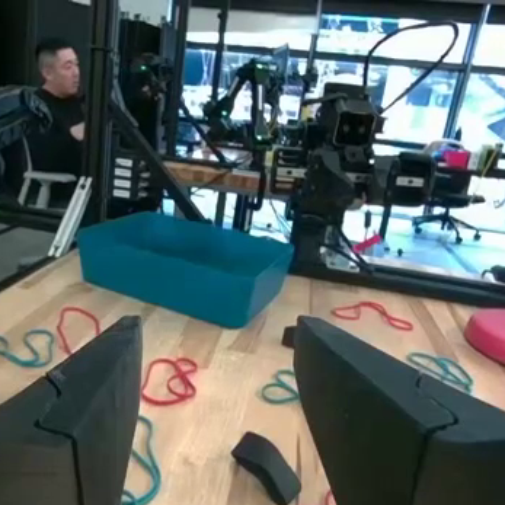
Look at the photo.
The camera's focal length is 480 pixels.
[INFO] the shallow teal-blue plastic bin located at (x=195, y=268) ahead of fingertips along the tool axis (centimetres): 40.7
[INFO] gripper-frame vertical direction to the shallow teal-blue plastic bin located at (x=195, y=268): down
